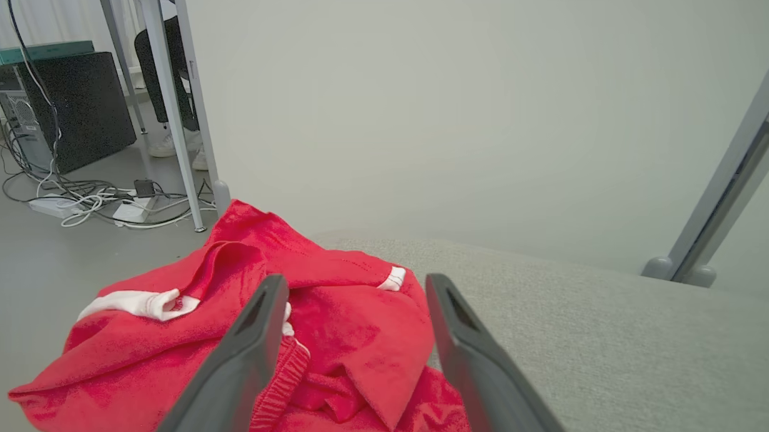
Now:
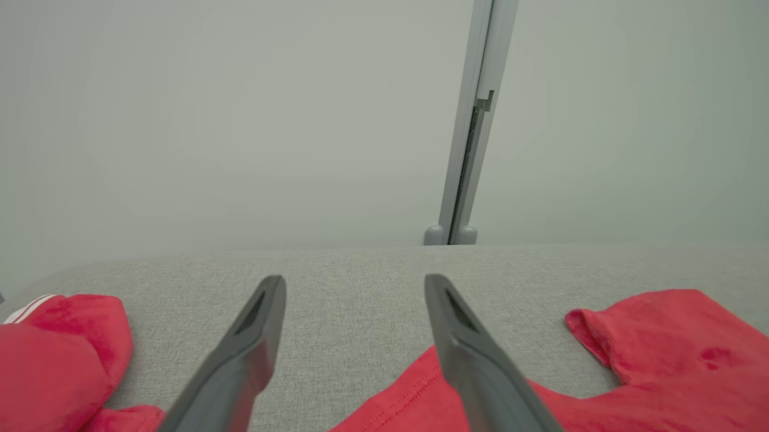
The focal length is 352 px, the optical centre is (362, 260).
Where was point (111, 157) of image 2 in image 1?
[354, 136]
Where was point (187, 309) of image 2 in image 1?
hidden
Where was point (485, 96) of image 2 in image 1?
out of view
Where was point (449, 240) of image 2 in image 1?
[674, 276]
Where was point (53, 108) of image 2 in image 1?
[321, 88]
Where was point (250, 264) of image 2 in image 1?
[503, 262]
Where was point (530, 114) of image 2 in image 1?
out of view
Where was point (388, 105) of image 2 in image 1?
[649, 115]
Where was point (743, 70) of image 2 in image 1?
out of view
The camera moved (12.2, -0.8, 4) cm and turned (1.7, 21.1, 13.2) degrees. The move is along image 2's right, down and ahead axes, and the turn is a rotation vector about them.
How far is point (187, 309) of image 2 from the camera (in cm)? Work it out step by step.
Same point in image 1: hidden, so can't triangulate
Depth ≈ 29.5 cm
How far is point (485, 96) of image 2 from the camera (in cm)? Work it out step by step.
Same point in image 1: out of view, so can't triangulate
Depth ≈ 62.1 cm
